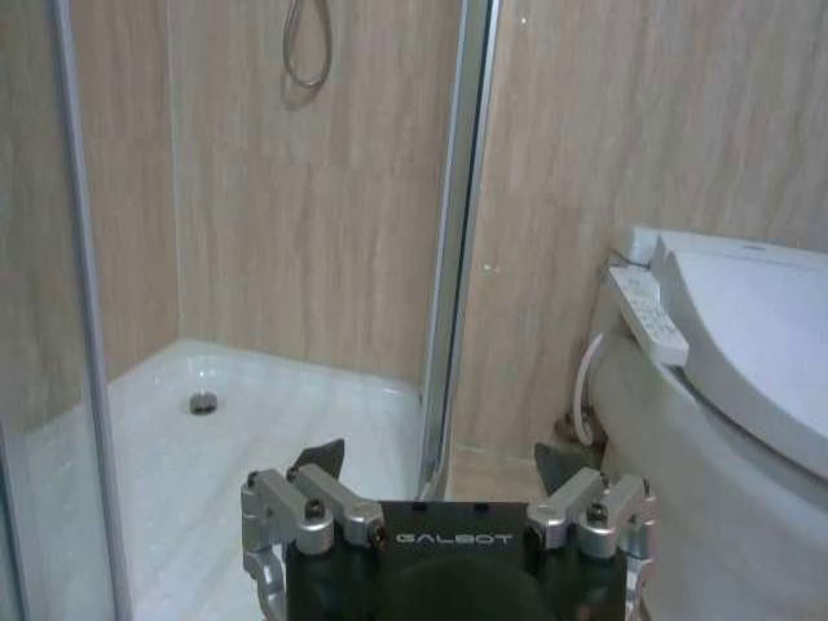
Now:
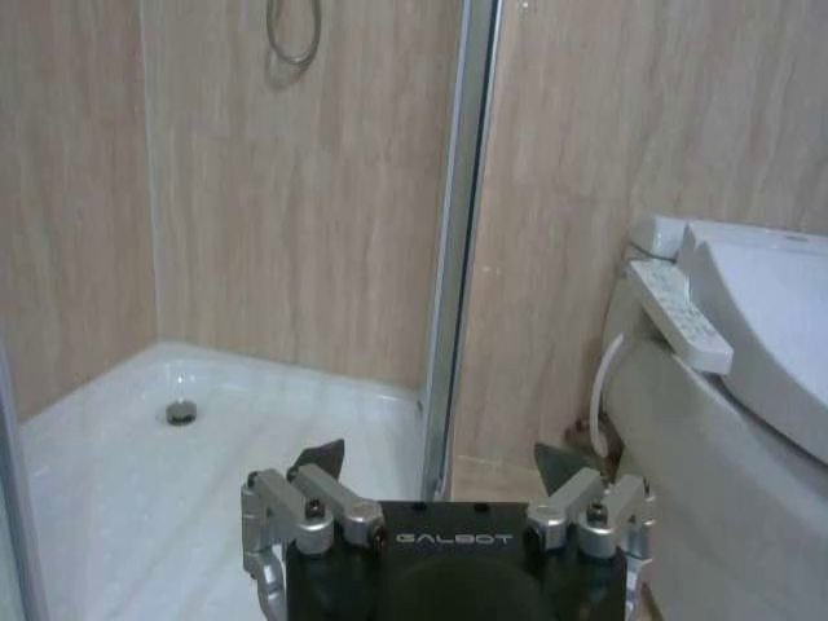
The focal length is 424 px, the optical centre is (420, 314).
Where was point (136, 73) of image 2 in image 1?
[164, 95]
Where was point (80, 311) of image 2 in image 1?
[115, 310]
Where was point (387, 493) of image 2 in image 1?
[391, 478]
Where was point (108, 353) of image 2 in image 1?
[137, 349]
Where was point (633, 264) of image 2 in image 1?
[611, 270]
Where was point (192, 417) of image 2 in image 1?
[212, 407]
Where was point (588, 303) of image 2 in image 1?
[575, 305]
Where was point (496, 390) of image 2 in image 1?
[491, 385]
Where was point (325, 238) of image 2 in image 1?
[334, 245]
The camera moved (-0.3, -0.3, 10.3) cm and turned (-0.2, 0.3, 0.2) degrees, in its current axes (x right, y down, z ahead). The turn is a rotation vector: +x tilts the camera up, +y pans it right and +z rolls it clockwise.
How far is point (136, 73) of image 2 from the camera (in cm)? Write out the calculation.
Match in image 1: (164, 95)
Lens distortion: small, but non-square pixels can throw off triangulation
Depth by eye ≈ 105.5 cm
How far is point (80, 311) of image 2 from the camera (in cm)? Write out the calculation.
Match in image 1: (115, 310)
Lens distortion: small
Corrected for the turn = (115, 310) rotated by (0.2, -0.3, -0.2) degrees = (112, 310)
Shift in x = 112 - 80 = 32 px
Pixels from centre = 112 - 420 = -308 px
Depth = (focal length · move right - pixels from centre · move ahead) / shift = (424 · (-0.3) - (-308) · 10.3) / 32 = (-127.2 - (-3172.4)) / 32 = 3045.2 / 32 = 95.2 cm
